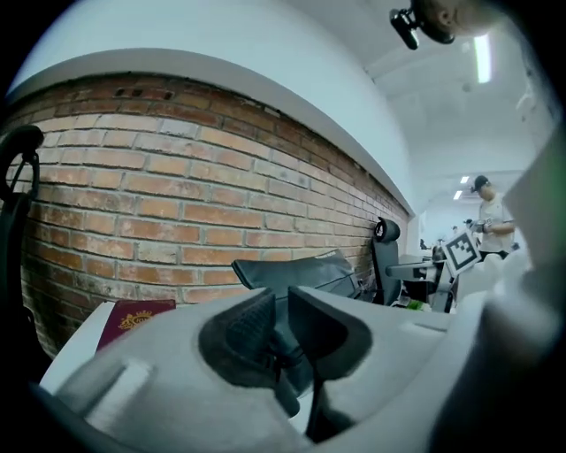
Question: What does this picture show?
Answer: A wide-angle view from a gripper in a room with a brick wall, showing a dark red booklet on a white surface, black office chairs, and a person in a cap in the background.

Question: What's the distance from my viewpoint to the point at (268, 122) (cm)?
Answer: 42.1cm, roughly.

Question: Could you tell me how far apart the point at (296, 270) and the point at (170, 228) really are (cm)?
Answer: roughly 32.9cm

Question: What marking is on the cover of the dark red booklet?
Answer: It has a gold-coloured emblem on its cover.

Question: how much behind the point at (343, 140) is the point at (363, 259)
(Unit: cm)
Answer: About 30.5cm further away.

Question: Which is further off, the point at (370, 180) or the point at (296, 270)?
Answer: It would be the point at (370, 180).

